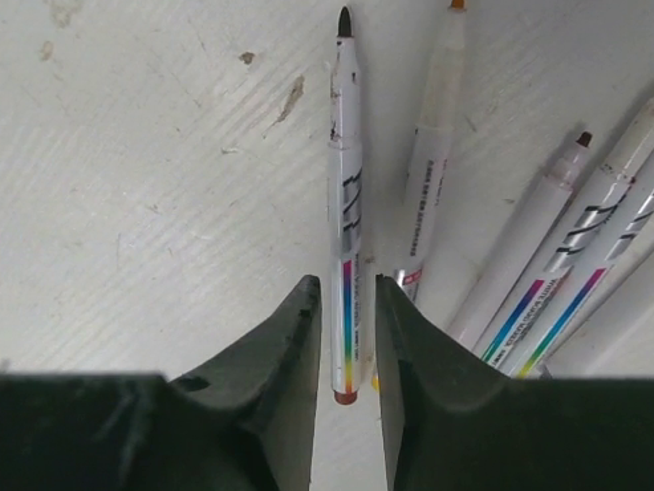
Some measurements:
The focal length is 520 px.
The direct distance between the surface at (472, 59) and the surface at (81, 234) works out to 14.1 centimeters.
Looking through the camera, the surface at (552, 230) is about 14.9 centimeters away.
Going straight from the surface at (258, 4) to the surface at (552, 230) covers 10.5 centimeters.
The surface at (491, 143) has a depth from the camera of 14.3 centimeters.
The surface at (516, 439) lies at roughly 3.6 centimeters from the camera.
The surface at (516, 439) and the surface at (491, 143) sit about 12.0 centimeters from each other.
